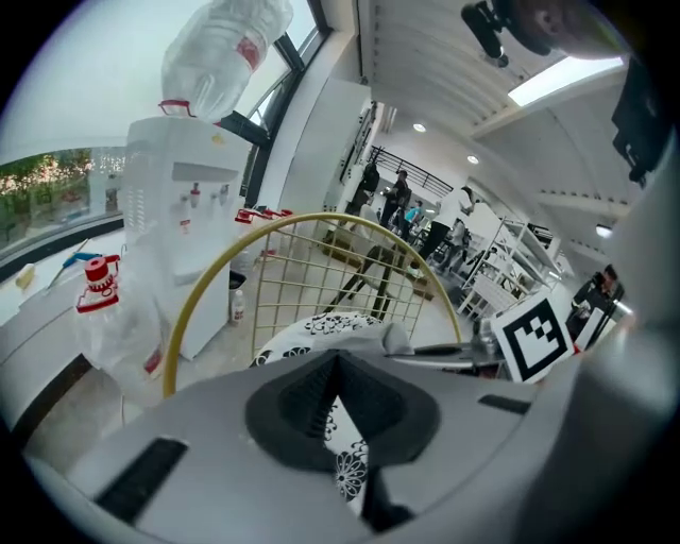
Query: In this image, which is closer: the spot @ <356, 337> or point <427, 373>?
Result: Point <427, 373>.
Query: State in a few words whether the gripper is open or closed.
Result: Mostly closed
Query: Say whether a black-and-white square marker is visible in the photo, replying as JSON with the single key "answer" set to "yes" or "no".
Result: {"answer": "yes"}
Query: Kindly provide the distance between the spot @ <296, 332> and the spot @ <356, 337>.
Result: 11 centimetres.
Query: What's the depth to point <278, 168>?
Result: 128 centimetres.
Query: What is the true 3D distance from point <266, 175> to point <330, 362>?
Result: 171 centimetres.
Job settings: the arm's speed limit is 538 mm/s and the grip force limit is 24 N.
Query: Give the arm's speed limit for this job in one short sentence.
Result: The arm's speed limit is 538 mm/s.
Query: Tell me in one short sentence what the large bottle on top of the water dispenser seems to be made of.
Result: It seems to be made of clear plastic.
